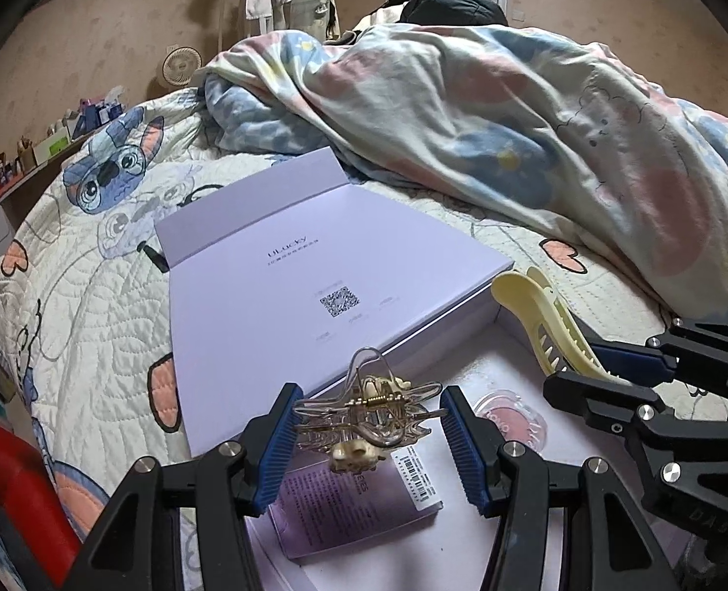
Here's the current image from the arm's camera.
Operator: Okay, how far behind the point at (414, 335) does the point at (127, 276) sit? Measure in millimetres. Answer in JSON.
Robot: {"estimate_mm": 101}
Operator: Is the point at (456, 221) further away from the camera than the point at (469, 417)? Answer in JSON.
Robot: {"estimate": true}
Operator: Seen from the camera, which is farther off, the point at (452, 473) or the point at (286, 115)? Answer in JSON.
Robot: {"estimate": "point at (286, 115)"}
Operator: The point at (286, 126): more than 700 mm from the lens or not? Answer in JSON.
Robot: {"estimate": false}
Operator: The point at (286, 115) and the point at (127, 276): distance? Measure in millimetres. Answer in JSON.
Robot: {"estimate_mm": 358}
